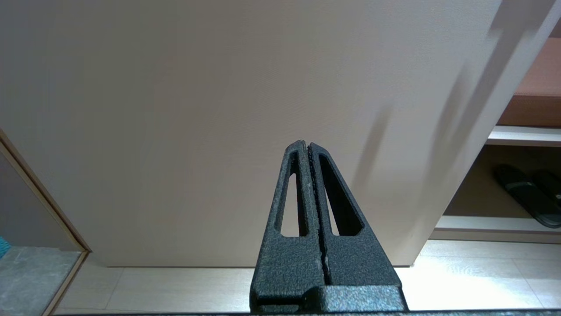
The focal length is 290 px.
Q1. Depth estimate for the plain door panel at (x=246, y=110), please. I need it in cm. Use a full sentence.
A1. Seen from the camera, the plain door panel at (x=246, y=110) lies at a depth of 51.4 cm.

Q2. Work out how far the spot at (x=189, y=256) is from the camera's viewpoint. I need it in cm. Use a full sentence.
A2. By my estimate, the spot at (x=189, y=256) is 80.8 cm from the camera.

